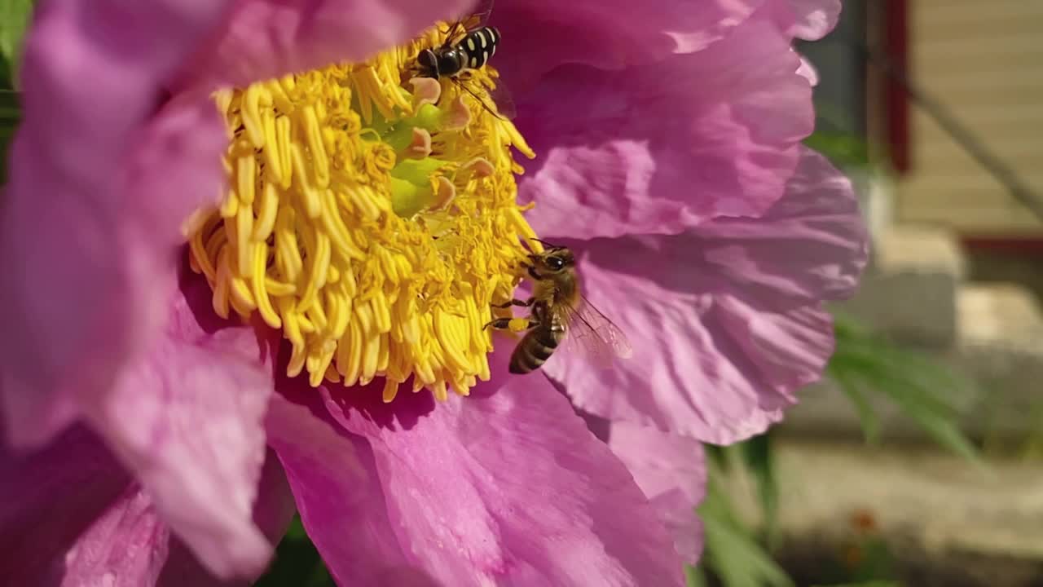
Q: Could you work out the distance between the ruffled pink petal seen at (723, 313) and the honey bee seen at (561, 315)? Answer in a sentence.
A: The segment joining the ruffled pink petal seen at (723, 313) and the honey bee seen at (561, 315) has a length of 0.017 m.
